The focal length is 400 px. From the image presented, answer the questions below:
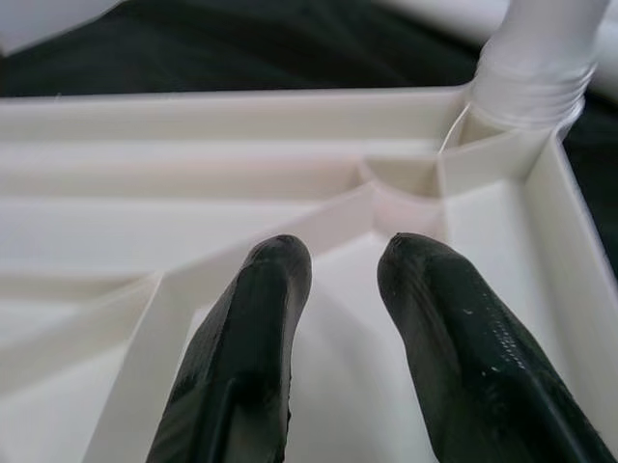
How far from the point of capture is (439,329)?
0.064 metres

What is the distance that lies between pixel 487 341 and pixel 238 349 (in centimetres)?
3.8

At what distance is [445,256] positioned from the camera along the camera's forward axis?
0.253 feet

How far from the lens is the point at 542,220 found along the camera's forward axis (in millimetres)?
168

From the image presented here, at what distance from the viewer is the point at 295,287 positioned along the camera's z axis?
3.20 inches

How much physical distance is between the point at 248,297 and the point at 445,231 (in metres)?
0.126

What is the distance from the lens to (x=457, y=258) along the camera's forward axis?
76 mm

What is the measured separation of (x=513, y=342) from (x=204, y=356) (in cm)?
4.7

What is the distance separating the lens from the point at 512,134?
17.7 cm

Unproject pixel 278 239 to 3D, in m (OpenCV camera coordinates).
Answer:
(-0.009, 0.002, 0.095)

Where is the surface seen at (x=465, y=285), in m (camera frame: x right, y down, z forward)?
(0.026, 0.010, 0.067)

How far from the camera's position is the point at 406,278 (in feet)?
0.265

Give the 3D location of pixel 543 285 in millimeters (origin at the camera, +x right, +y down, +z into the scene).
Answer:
(89, 21, 151)

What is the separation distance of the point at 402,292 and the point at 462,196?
0.391ft

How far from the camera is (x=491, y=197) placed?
0.600 feet

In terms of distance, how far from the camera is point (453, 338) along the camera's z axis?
0.201 ft

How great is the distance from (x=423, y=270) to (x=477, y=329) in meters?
0.016

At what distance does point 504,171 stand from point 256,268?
153 millimetres
